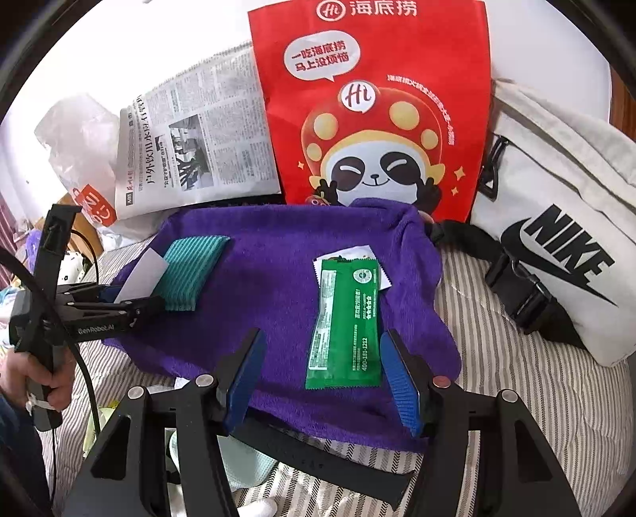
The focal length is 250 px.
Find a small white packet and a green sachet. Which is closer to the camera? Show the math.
Small white packet: pixel (357, 254), depth ≈ 24.9 cm
Green sachet: pixel (346, 322), depth ≈ 19.2 cm
Compare the depths: 19.2 < 24.9
Closer: green sachet
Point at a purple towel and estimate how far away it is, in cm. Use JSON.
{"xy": [258, 254], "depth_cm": 27.5}
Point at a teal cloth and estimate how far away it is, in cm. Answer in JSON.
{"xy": [190, 274], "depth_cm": 24.3}
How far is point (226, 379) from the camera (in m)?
0.074
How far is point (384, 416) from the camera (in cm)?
12.2
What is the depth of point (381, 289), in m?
0.213
